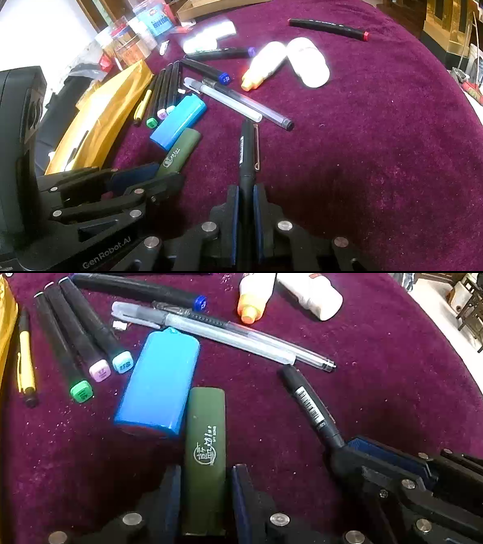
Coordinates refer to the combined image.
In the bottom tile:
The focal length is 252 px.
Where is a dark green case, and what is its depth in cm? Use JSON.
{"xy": [204, 441], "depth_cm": 12.6}
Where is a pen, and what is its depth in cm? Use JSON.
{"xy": [308, 405], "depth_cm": 14.4}
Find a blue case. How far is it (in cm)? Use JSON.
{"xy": [158, 380], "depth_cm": 13.8}
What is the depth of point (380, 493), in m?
0.09
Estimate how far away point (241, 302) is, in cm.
17.8
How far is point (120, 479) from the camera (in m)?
0.12
